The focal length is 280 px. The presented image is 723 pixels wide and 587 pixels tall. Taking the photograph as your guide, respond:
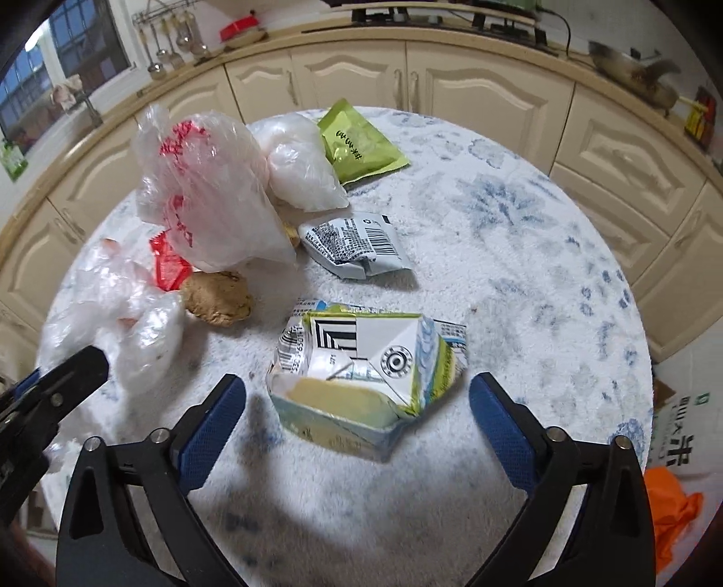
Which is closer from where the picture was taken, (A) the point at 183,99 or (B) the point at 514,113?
(B) the point at 514,113

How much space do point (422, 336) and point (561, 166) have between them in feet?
2.253

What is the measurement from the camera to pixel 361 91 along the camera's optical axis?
2.101 feet

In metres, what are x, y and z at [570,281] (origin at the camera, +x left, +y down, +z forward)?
(-0.128, -0.010, 0.130)

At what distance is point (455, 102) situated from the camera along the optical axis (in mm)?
526

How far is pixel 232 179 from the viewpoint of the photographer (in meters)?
0.093

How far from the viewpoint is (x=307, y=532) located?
0.084 meters

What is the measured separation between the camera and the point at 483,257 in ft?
0.478

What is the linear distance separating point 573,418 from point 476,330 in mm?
69

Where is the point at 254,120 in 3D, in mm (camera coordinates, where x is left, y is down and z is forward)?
(434, -763, 972)

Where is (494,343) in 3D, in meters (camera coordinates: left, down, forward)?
(-0.066, 0.022, 0.119)

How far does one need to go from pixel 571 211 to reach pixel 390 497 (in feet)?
0.727

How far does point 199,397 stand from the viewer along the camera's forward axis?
122 mm

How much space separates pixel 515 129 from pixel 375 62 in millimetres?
395

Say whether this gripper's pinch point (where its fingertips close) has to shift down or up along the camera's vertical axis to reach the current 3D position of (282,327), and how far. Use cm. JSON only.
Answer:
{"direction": "up", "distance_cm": 2.1}

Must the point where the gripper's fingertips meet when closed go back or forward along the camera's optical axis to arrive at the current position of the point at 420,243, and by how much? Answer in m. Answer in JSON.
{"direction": "forward", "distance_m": 0.026}

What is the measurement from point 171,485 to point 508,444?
0.097 m

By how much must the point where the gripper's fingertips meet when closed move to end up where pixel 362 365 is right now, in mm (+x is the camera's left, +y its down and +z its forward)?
(-2, -13, -35)

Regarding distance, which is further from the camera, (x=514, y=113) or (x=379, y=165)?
(x=514, y=113)

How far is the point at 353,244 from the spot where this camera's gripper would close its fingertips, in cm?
6.3

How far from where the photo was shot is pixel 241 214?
10.0cm

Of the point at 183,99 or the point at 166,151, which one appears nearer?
the point at 166,151

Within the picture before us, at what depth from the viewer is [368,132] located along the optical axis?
18.8 cm

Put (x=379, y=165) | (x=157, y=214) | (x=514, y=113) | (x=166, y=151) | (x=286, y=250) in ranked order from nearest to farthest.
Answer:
(x=166, y=151)
(x=157, y=214)
(x=286, y=250)
(x=379, y=165)
(x=514, y=113)

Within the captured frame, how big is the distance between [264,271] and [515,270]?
0.477 feet

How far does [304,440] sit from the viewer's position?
0.351 ft

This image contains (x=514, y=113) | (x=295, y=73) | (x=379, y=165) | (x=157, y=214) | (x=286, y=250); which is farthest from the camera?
(x=295, y=73)
